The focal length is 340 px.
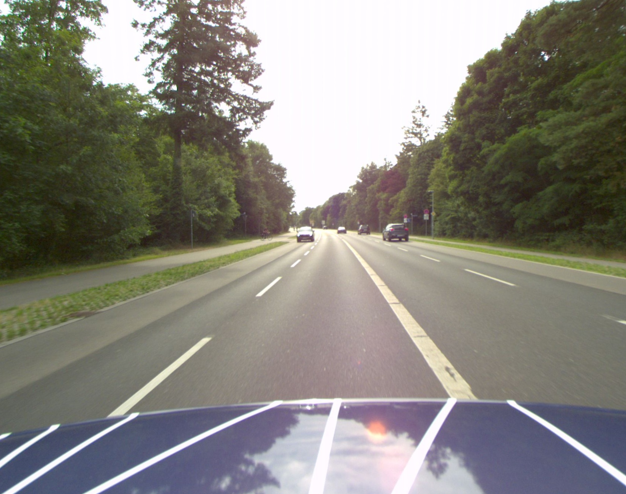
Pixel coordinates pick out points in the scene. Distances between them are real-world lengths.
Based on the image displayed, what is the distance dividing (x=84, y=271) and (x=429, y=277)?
541 inches

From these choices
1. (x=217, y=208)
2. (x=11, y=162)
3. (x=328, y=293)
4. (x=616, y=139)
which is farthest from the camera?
(x=217, y=208)

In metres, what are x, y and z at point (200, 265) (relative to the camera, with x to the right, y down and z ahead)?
(-5.13, 0.85, 16.24)

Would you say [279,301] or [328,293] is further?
[328,293]

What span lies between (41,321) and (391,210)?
6353cm

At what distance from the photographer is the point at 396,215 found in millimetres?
60058

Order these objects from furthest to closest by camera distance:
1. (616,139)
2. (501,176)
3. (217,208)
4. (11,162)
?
(217,208)
(501,176)
(616,139)
(11,162)

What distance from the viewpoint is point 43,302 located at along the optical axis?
29.7 feet

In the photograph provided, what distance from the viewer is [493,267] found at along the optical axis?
38.5 feet

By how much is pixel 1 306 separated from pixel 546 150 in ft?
82.9

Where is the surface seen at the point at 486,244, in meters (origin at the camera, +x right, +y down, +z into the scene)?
(13.07, -0.19, 24.44)

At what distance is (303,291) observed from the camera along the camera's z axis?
9002 mm

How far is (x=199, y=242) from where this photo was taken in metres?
31.6

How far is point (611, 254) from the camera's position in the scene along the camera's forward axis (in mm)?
15383

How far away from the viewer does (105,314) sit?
7.75m

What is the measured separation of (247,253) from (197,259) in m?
4.43

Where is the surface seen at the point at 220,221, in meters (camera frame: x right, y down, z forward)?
(-9.13, -2.63, 34.59)

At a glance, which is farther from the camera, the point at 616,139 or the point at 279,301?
the point at 616,139

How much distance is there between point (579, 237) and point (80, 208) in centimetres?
2545

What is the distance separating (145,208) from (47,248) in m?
5.99

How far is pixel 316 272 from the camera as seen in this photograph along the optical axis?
12599 millimetres

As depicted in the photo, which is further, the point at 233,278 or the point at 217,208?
the point at 217,208

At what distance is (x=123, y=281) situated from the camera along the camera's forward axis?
1234cm
